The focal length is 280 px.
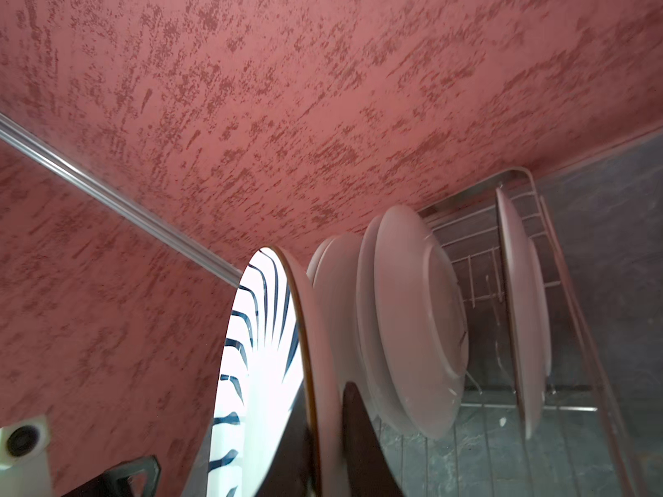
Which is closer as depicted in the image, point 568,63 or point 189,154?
point 568,63

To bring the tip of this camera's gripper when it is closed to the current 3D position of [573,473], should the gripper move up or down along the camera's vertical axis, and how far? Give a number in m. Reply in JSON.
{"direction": "down", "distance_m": 0.121}

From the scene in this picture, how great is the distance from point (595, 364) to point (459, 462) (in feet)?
0.50

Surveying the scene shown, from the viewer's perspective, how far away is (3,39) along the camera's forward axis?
435 mm

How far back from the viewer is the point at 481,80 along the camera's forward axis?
33.6 centimetres

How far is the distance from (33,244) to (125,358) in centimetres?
30.5

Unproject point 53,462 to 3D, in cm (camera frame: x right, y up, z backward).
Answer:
(-53.5, -38.5, -52.9)

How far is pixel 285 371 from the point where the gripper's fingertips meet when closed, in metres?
0.06

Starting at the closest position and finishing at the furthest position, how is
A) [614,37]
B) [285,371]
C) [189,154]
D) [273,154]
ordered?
[285,371] < [614,37] < [273,154] < [189,154]

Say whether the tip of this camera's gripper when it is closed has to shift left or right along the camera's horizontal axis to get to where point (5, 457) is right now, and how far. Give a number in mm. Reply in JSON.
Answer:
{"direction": "left", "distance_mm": 269}

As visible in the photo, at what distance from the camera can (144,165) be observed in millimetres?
597

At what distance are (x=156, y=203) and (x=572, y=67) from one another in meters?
0.82

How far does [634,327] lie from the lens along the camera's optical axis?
25.4 centimetres

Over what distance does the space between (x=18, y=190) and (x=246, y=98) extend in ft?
1.95

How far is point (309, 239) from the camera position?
0.67 m

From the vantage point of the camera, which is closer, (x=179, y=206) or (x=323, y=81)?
(x=323, y=81)

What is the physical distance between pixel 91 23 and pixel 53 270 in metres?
0.49

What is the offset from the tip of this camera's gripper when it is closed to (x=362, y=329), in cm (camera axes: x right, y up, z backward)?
(2.6, -0.8, -11.3)

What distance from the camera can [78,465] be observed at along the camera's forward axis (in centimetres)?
55.1

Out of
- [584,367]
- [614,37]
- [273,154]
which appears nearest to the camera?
[584,367]

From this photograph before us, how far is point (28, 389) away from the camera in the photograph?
20.87 inches

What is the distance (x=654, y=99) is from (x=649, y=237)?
0.16 metres

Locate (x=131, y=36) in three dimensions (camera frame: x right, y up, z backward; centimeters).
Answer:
(-28.7, 28.4, -38.3)

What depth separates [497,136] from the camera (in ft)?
1.26

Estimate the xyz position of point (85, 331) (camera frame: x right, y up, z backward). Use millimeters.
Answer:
(-549, -172, -611)

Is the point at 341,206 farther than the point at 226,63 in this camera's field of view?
Yes

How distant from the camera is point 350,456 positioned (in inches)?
2.62
